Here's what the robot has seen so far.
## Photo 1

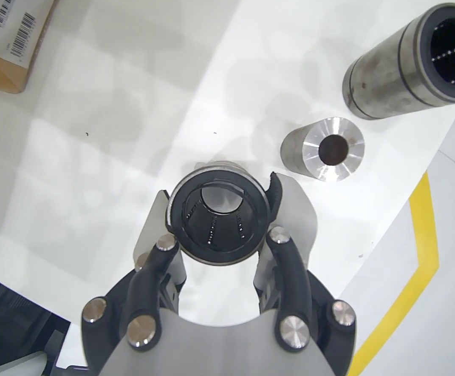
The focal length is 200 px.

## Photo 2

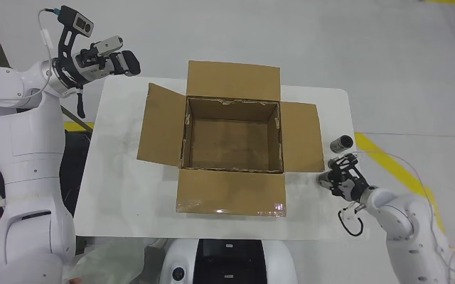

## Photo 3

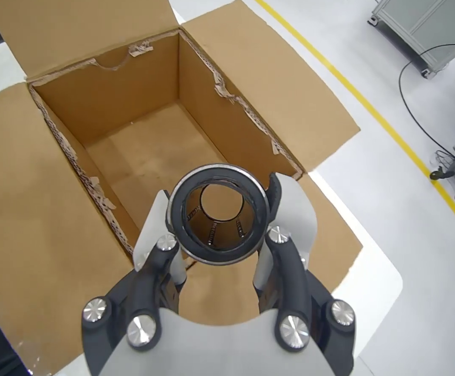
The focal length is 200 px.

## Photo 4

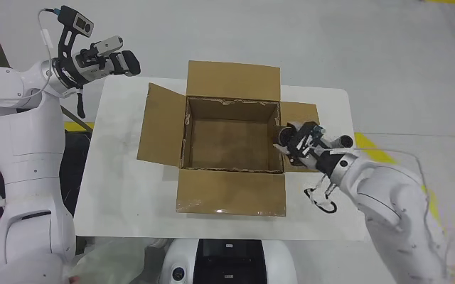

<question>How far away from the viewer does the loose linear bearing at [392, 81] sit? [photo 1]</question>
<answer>108 mm</answer>
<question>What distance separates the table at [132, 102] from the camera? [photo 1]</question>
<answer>161 mm</answer>
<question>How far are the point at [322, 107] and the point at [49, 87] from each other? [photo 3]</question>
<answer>377 mm</answer>
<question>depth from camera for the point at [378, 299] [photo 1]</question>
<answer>834 mm</answer>
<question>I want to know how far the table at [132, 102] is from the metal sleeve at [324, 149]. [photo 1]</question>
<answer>148 mm</answer>
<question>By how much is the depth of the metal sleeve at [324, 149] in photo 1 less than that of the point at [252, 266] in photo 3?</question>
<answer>99 mm</answer>
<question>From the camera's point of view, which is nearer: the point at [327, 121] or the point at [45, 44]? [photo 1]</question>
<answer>the point at [327, 121]</answer>
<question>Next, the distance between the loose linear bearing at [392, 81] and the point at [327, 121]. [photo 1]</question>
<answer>43 mm</answer>
